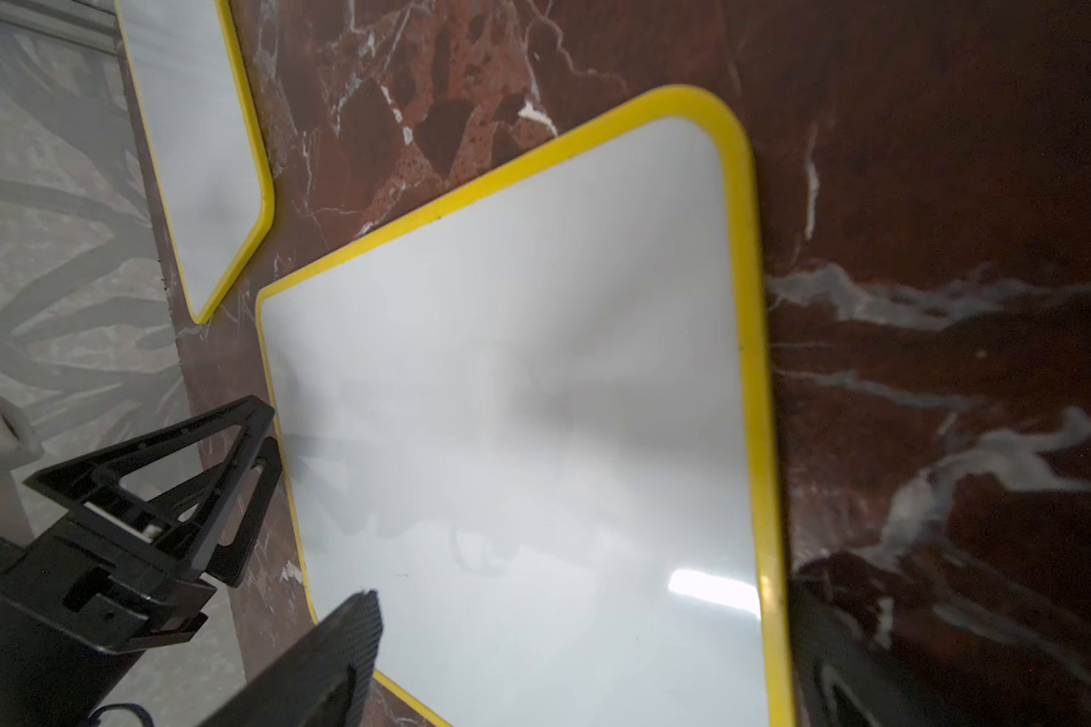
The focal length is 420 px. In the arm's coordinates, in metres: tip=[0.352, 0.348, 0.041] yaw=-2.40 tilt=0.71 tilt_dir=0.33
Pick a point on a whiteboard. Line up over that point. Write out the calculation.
Whiteboard: at (517, 373)
Spot straight below the gripper: (646, 551)
Offset right in the image: about -0.049 m
Offset up in the image: about 0.041 m
Image right, in the arm's axes = (cos(yaw), sin(yaw)) = (cos(-2.40), sin(-2.40)) = (-0.737, -0.675)
Image up, in the arm's axes = (-sin(yaw), cos(yaw)) = (0.675, -0.737)
Move = offset right * image right + offset up * image up = -0.049 * (-0.737, -0.675) + 0.041 * (0.675, -0.737) = (0.064, 0.003) m
Target = tip + move = (0.352, 0.348) + (0.064, 0.003) = (0.416, 0.351) m
Distance to move = sqrt(0.064^2 + 0.003^2) = 0.064 m
Already lined up (within 0.02 m)? 0.064 >= 0.02, so no
